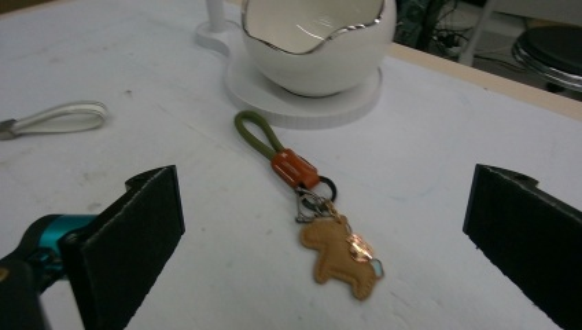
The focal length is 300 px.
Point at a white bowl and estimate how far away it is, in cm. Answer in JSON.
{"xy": [295, 33], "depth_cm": 31.0}
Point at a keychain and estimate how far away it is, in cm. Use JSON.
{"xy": [346, 263], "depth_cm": 18.1}
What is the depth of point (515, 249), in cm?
7.7
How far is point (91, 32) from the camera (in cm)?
40.4
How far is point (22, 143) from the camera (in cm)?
25.3
